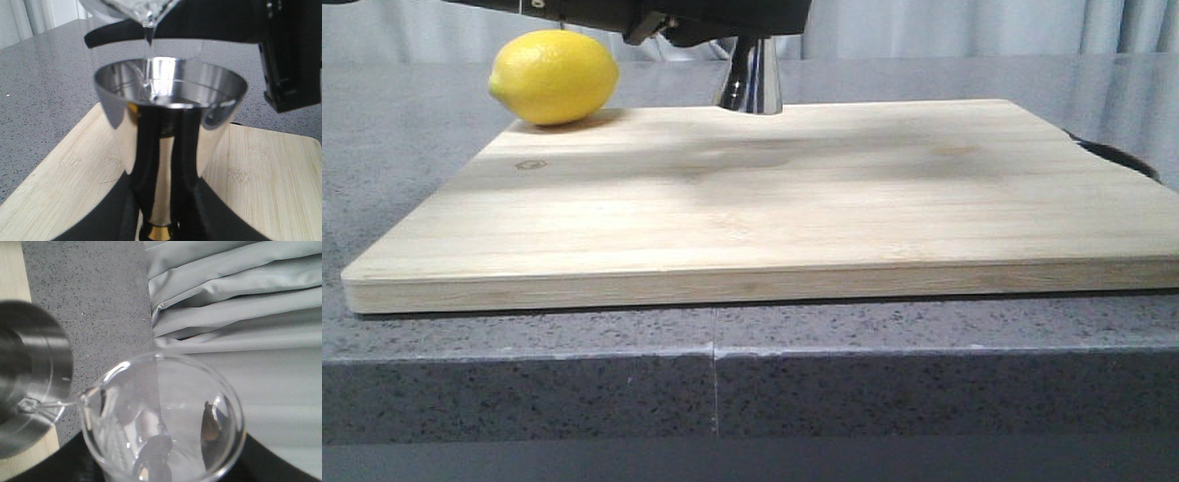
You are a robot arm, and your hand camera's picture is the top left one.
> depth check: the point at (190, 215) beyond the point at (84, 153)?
no
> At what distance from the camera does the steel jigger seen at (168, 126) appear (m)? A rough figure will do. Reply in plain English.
The depth is 0.07 metres.
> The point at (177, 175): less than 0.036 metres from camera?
no
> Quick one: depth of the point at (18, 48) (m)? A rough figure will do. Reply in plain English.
0.55 metres.
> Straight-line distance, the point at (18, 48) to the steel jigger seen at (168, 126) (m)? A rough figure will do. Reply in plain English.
Roughly 0.60 metres in a straight line.
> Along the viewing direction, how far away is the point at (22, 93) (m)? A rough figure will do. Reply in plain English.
About 0.39 metres.
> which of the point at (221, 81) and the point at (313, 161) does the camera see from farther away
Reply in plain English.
The point at (313, 161) is more distant.
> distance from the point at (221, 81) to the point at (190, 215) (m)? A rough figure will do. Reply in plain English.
About 0.06 metres.
